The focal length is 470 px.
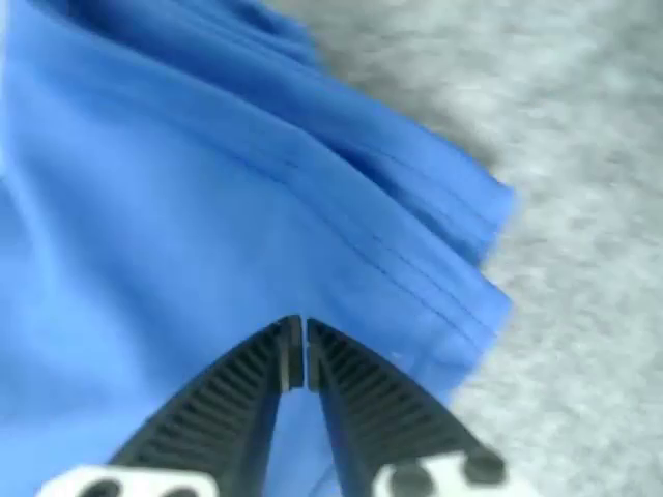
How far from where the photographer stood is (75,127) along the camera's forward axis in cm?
13.6

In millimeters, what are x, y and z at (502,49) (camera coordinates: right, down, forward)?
(52, -61, 142)

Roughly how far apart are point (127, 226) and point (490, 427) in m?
0.15

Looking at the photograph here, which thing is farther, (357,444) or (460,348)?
(460,348)

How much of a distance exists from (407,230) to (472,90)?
0.05 m

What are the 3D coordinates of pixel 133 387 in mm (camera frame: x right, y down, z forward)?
(-66, 46, 157)

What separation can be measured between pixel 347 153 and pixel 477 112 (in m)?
0.04

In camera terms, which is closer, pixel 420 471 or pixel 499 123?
pixel 420 471

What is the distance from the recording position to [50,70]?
130 millimetres

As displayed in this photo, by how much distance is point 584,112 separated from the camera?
147 millimetres

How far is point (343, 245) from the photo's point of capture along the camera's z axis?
149mm

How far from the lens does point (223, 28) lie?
0.427 ft

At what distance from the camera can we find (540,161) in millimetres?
151

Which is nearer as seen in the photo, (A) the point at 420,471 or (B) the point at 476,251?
(A) the point at 420,471

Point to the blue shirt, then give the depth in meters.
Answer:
(156, 207), 0.144 meters

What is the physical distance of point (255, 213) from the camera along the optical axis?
5.76 inches

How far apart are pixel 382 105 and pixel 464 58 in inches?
1.20

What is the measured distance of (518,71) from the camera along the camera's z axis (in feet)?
0.47
